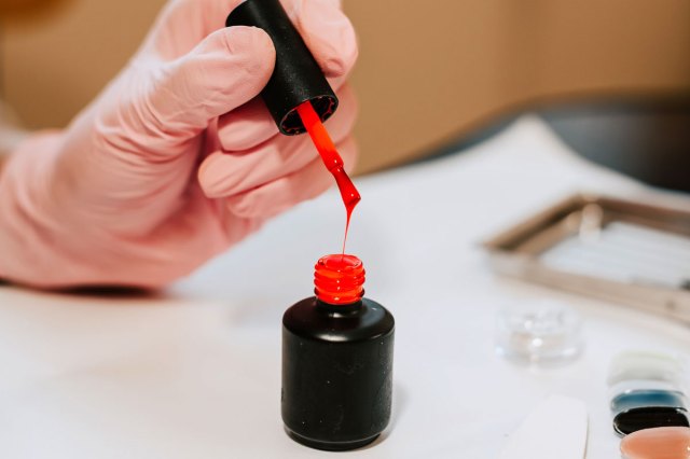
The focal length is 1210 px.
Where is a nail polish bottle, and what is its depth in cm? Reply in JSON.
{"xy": [336, 360], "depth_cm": 27.6}
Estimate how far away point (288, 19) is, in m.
0.307
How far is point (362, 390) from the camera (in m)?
0.280
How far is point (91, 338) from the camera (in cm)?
34.1
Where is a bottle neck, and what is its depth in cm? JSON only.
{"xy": [339, 280], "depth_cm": 27.9}
